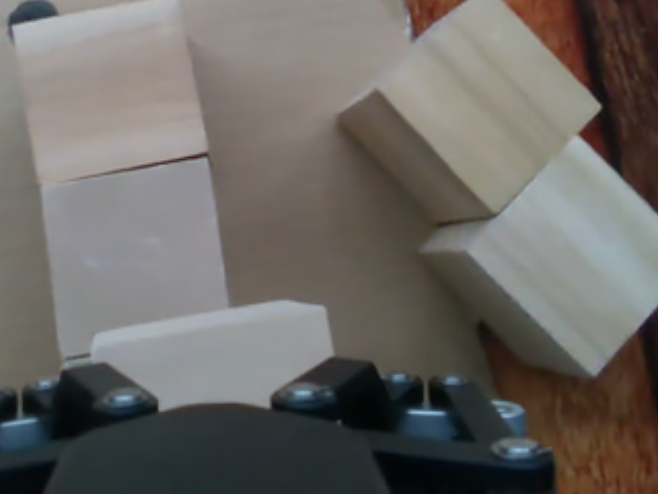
[request] In this image, is the tiny wooden cube at (478, 110) narrower than 4 centimetres?
A. No
B. Yes
[reply] A.
[request] What does the small block at (564, 268) measure across?
A. 4.9 centimetres
B. 2.0 centimetres
C. 7.6 centimetres
D. 3.1 centimetres
[reply] C.
[request] Please report the distance between the lens and the small block at (564, 268).
A. 13.0 centimetres
B. 20.4 centimetres
C. 8.2 centimetres
D. 32.2 centimetres
[reply] D.
